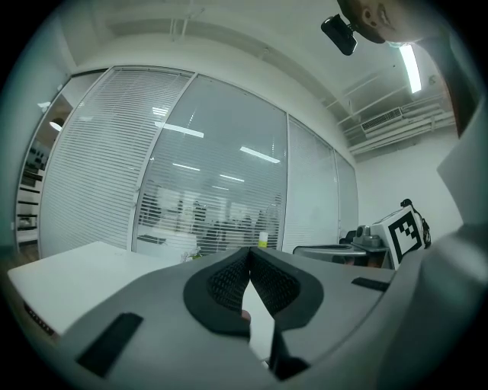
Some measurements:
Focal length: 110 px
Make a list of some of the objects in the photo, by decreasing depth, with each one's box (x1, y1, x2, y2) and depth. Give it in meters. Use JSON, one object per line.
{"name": "white window blind", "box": [336, 152, 358, 238], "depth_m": 1.709}
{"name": "white window blind", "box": [283, 117, 339, 253], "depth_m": 1.117}
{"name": "white window blind", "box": [133, 76, 287, 257], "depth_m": 0.751}
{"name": "fluorescent ceiling light", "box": [164, 124, 204, 138], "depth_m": 0.734}
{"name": "white bottle yellow cap", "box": [258, 232, 268, 248], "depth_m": 0.701}
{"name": "fluorescent ceiling light", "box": [152, 107, 168, 117], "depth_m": 0.628}

